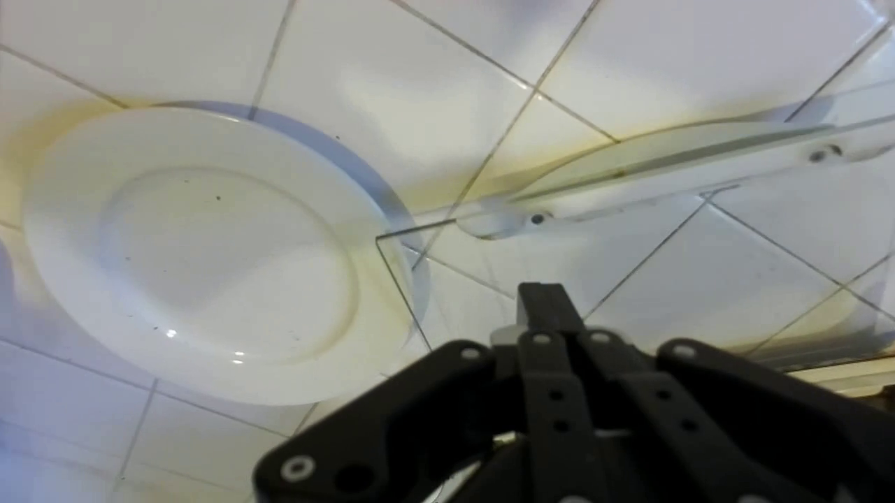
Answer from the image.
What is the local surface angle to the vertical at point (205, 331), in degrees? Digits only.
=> 85
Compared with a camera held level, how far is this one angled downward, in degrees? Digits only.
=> 53
